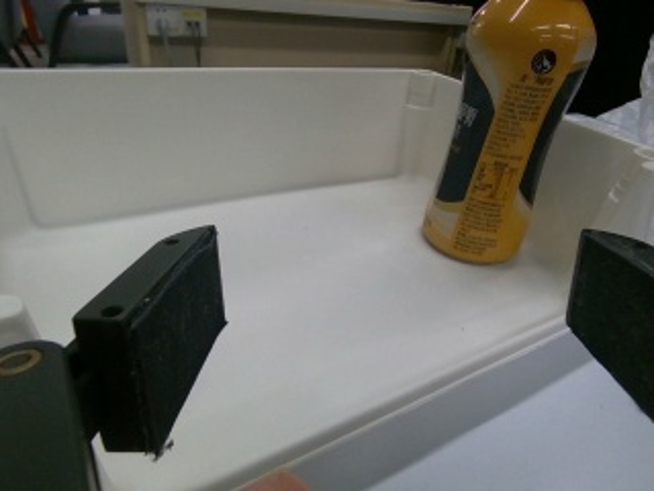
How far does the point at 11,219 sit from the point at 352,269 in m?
0.18

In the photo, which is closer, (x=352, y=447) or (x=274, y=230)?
(x=352, y=447)

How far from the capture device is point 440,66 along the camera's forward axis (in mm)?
1867

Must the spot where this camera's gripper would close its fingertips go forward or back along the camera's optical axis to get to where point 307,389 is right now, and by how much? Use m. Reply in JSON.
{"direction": "forward", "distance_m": 0.065}

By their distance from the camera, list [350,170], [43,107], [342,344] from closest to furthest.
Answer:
[342,344]
[43,107]
[350,170]

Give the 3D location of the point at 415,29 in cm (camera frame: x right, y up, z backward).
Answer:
(35.0, 84.7, -171.9)

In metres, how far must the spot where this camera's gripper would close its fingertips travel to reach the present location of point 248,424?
0.09

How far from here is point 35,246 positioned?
23.6cm

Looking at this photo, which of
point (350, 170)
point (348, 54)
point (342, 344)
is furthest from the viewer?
point (348, 54)

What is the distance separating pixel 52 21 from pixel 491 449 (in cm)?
328.5

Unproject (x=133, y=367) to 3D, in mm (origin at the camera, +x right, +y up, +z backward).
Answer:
(-29, -18, -67)

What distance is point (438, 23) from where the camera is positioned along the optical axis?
1.74 meters

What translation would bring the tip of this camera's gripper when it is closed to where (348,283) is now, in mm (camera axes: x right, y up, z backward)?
(-4, -12, -122)

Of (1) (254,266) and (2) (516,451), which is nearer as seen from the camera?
(2) (516,451)

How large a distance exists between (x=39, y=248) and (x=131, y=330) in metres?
0.21

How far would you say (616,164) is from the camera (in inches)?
8.64

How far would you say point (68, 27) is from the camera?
102.62 inches

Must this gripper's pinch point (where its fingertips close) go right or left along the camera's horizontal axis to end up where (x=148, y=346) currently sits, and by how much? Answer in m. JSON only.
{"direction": "left", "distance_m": 0.043}

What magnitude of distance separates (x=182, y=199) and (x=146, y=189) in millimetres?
22

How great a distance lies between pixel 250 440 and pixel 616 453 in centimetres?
13.6

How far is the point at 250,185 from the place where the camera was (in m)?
0.30

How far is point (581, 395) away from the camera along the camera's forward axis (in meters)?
0.18

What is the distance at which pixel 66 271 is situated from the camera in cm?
22.2

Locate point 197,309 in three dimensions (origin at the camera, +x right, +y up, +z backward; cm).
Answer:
(-2.6, -1.3, -8.9)

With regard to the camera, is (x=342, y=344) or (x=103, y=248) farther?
(x=103, y=248)

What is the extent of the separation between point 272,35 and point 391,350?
1515 millimetres

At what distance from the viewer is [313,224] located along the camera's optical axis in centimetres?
28.3
